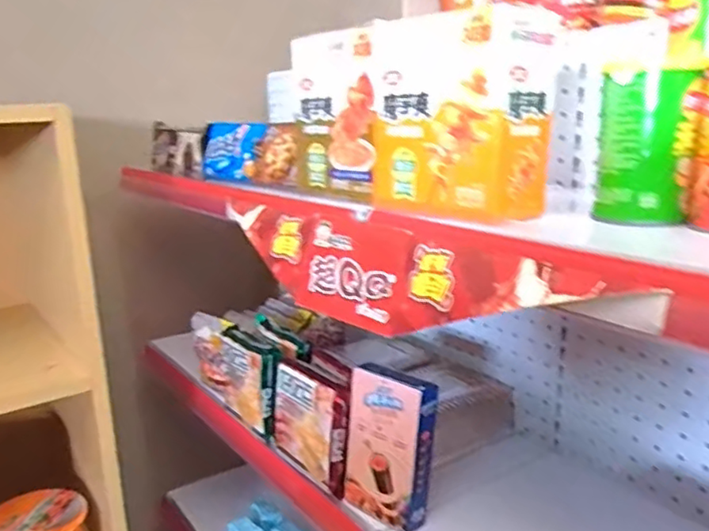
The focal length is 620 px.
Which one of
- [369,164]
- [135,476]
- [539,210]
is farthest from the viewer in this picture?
[135,476]

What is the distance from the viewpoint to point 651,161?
43.8 centimetres

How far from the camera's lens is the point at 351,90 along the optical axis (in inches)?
21.25

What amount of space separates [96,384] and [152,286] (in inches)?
14.70

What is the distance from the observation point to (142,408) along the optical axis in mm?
1219

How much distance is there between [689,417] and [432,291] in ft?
1.234

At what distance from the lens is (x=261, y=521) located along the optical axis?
0.969 metres

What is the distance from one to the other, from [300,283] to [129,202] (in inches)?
22.69

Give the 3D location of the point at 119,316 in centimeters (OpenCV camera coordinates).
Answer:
(-42.6, 9.4, 111.4)

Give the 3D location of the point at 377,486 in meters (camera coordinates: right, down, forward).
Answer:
(0.023, 0.226, 0.633)

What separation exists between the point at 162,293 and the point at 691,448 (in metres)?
0.844

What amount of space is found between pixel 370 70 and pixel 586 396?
47.2cm

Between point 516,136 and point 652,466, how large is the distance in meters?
0.456

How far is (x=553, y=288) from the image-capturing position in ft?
1.218

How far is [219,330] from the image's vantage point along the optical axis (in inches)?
35.14

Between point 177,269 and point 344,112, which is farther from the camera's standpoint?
point 177,269

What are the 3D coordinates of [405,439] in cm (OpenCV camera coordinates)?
(4.8, 16.8, 59.6)

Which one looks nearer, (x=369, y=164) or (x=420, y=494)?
(x=369, y=164)

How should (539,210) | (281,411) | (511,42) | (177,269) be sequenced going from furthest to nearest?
(177,269) → (281,411) → (539,210) → (511,42)

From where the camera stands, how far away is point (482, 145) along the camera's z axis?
440mm

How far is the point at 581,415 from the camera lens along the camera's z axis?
756 millimetres

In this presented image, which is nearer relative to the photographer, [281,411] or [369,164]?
[369,164]

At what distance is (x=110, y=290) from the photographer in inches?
43.28
